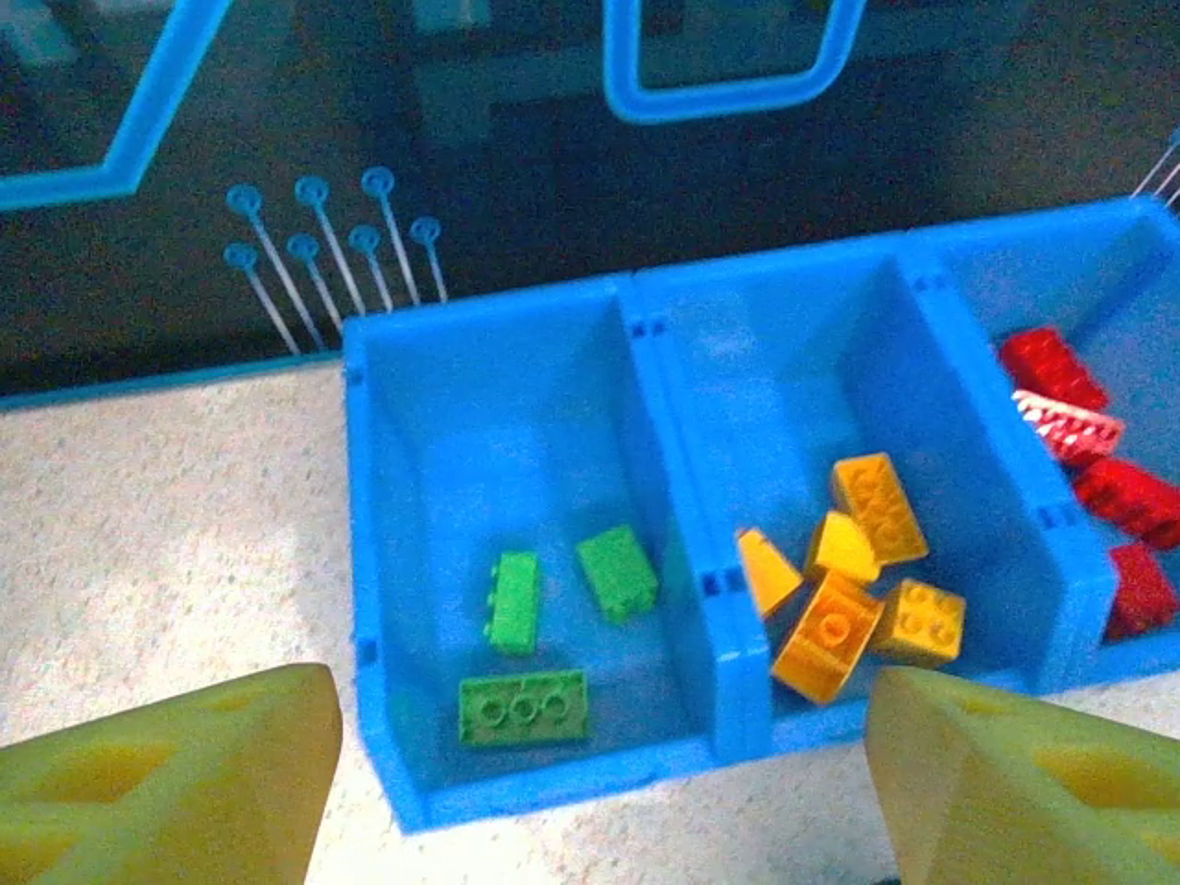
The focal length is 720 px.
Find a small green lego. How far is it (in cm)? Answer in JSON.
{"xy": [616, 566], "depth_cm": 38.3}
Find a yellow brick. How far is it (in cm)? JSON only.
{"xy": [867, 487], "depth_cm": 42.0}
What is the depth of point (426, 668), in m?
0.36
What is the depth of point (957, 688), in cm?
8.1
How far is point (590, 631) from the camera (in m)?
0.40
